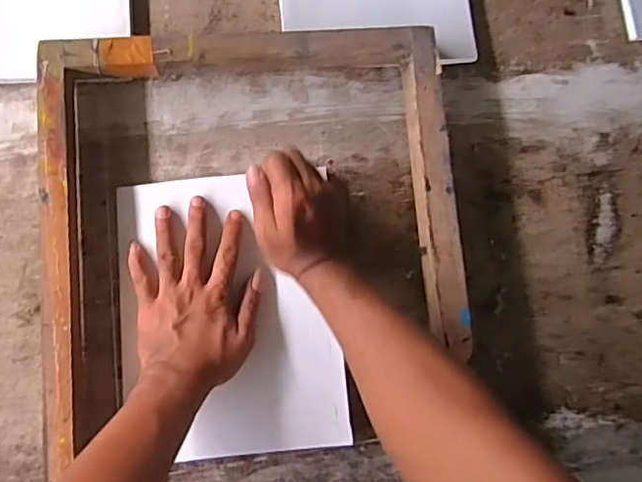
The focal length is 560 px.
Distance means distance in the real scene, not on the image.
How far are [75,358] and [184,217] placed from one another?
0.163 meters

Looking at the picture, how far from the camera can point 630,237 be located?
2.106ft

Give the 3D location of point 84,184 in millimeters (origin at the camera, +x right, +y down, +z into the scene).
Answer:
(-243, -59, 553)

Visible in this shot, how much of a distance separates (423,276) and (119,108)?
0.359m

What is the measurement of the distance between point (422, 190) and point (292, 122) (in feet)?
0.502

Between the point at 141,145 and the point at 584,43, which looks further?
the point at 584,43

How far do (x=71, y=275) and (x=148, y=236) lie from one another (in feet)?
0.261

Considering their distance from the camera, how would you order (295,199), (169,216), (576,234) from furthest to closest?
1. (576,234)
2. (169,216)
3. (295,199)

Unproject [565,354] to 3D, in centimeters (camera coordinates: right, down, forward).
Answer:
(24.6, 11.0, 62.4)

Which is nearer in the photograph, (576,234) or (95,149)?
(95,149)

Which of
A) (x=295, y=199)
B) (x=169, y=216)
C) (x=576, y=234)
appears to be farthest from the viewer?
(x=576, y=234)

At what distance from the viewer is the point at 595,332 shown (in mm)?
645

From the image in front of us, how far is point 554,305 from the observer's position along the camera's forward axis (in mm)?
627

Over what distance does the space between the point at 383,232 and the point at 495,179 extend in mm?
138

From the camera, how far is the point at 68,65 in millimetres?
508

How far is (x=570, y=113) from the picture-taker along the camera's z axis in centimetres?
63.5

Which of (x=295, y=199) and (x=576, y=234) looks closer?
(x=295, y=199)

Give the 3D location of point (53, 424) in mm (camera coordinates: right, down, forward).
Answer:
(-238, 159, 502)

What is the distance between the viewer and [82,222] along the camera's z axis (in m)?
0.556

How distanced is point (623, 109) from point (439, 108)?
230 millimetres

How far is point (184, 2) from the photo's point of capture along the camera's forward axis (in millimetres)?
572

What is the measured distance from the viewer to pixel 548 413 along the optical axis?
0.621 m

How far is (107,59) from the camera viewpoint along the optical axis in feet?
1.684
